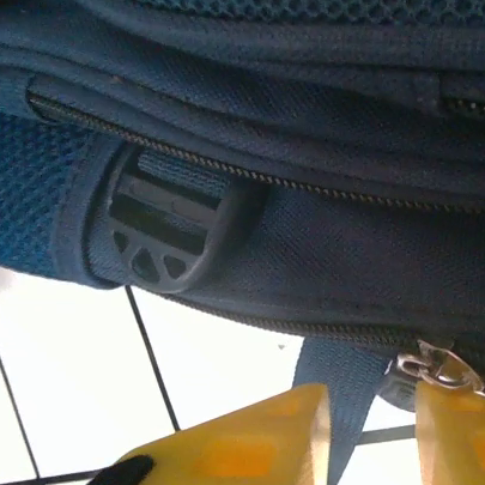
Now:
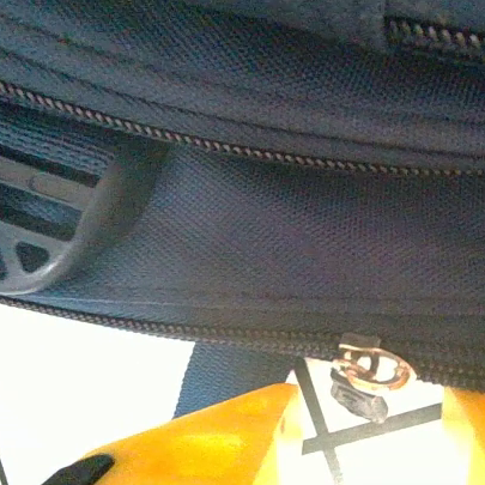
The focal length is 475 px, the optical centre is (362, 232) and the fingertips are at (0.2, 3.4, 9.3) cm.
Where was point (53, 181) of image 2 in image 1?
[187, 204]
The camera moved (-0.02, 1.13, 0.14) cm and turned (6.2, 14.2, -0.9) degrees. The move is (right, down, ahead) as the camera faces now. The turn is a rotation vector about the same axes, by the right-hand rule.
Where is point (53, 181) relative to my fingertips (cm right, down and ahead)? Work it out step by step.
Match in image 1: (187, 204)
Lens distortion: small
Without the rotation = (187, 204) rotated by (-6.2, -14.2, 0.9) degrees = (37, 251)
Shift in y = 251 − 181 = 70 px
Pixels from centre = 251 − 232 = 19 px
Depth = (focal length × move down − pixels from centre × move ahead) ÷ shift = (475 × 1.13 − 19 × 0.14) ÷ 70 = (536.75 − 2.66) ÷ 70 = 534.09 ÷ 70 = 7.6 cm
Right of the camera = (x − centre x) × depth ÷ focal length = (53 − 362) × 7.6 ÷ 475 = -4.9 cm
Down from the camera = (y − centre y) × depth ÷ focal length = (181 − 232) × 7.6 ÷ 475 = -0.8 cm
From the fingertips = (right, down, depth) − fingertips = (-4.9, -0.8, 7.6) − (0.2, 3.4, 9.3) = (-5.1, -4.2, -1.7) cm
Would closing now pinch that exact spot? no
